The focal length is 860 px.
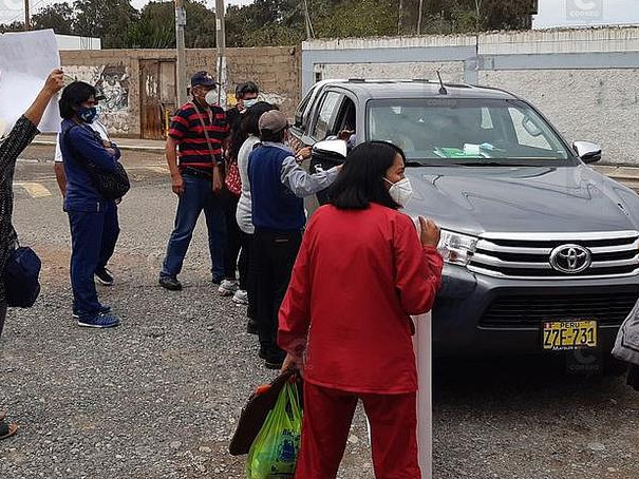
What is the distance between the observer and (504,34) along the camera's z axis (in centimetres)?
1861

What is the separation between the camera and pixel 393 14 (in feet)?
135

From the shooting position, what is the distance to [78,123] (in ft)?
20.0

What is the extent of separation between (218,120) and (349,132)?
5.36 feet

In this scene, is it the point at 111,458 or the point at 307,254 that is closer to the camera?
the point at 307,254

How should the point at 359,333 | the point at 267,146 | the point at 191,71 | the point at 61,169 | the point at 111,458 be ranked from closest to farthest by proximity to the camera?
the point at 359,333 < the point at 111,458 < the point at 267,146 < the point at 61,169 < the point at 191,71

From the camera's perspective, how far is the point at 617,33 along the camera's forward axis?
56.7 feet

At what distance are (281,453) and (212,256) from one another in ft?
13.9

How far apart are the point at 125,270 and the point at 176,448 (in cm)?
402

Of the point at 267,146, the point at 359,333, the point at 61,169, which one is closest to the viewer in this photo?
the point at 359,333

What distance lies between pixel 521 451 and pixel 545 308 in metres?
0.74

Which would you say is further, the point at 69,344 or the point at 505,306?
the point at 69,344

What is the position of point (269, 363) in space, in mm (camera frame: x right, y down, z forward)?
(-321, 795, 5616)

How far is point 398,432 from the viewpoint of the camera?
3.12 metres

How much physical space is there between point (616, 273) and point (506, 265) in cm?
60

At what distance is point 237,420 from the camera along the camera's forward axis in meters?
4.79

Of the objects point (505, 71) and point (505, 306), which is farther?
point (505, 71)

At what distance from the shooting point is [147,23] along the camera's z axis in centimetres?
4931

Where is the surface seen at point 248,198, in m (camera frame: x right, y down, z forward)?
(-0.47, -0.27, 5.70)

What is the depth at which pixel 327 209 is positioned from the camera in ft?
10.4

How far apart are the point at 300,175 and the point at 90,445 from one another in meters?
1.92

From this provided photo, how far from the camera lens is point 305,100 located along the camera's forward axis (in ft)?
28.0

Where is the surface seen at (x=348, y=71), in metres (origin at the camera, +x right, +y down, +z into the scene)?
(0.68, -3.99, 20.23)
